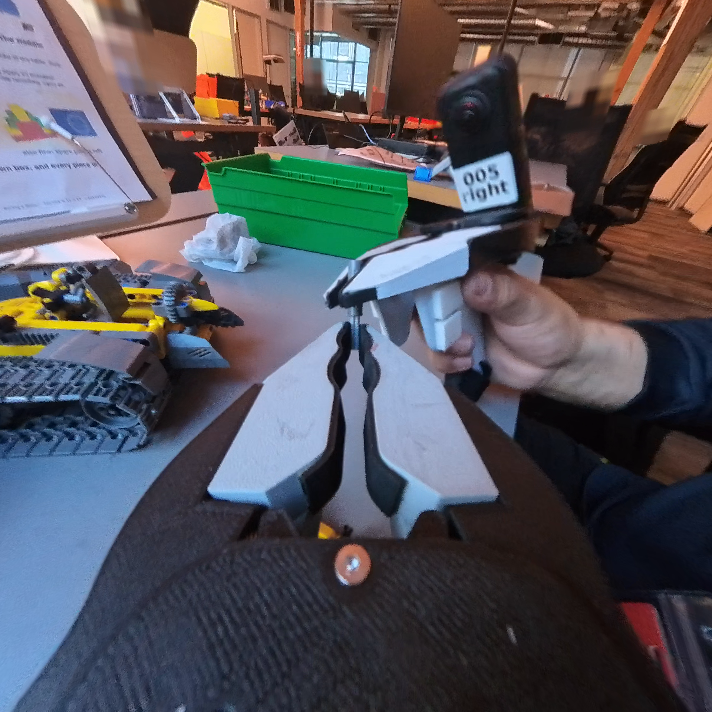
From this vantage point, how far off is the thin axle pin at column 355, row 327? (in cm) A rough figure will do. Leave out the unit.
13
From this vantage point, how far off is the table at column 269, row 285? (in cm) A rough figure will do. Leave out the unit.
38
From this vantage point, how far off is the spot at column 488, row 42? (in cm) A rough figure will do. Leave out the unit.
499
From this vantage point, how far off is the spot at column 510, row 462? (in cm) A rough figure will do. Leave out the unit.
7
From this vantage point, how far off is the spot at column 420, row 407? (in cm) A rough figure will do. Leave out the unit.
9
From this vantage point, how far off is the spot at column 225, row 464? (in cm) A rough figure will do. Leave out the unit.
7
